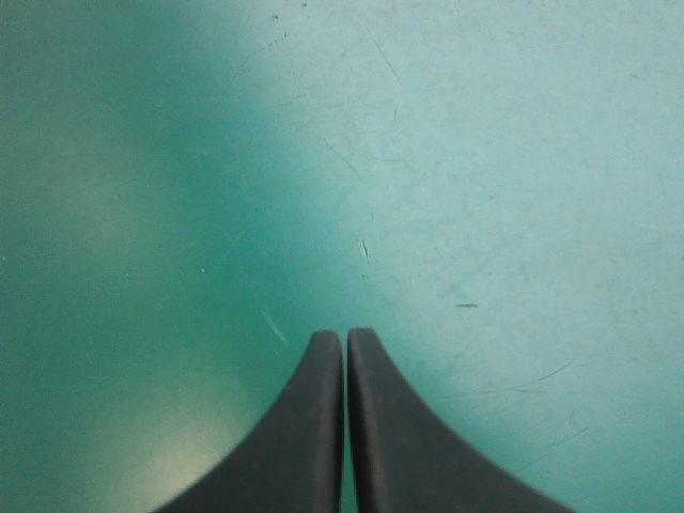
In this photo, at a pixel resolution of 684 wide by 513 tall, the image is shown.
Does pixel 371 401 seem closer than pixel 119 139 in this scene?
Yes

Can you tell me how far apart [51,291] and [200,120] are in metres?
0.112

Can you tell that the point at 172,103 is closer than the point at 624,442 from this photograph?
No

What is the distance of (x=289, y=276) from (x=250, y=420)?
0.065 metres

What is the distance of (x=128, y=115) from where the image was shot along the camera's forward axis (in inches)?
11.24

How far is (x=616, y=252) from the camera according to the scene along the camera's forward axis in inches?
9.03

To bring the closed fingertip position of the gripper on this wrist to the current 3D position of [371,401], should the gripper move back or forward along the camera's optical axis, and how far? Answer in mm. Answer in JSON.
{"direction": "back", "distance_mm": 34}

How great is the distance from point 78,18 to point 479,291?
271 millimetres

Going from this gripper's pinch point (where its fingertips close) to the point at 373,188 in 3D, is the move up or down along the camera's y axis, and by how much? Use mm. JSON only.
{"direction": "up", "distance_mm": 52}

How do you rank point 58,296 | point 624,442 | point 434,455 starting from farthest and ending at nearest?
1. point 58,296
2. point 624,442
3. point 434,455

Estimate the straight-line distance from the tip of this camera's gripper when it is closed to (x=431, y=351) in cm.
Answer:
11.7

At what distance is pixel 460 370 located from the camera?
8.83 inches

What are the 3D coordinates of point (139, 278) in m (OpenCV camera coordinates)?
(-0.096, 0.023, 0.257)

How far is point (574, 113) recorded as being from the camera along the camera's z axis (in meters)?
0.250

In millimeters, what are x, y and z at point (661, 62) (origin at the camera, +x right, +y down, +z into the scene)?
(152, -79, 251)

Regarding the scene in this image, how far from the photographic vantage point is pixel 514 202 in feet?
0.794

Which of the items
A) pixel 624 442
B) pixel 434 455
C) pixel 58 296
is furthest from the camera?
pixel 58 296

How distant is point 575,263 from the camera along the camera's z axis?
0.230m

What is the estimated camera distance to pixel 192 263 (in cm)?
25.5

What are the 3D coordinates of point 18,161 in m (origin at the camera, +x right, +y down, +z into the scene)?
(-0.171, -0.037, 0.287)

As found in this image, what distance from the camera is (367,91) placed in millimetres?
270

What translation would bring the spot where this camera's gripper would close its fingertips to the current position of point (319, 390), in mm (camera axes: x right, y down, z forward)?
(-5, -5, -31)

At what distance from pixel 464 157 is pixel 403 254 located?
2.20 inches

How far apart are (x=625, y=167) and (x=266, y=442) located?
0.224 metres

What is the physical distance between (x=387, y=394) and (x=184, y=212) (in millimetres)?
199

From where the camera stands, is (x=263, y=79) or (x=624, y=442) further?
(x=263, y=79)

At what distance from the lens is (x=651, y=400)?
0.211m
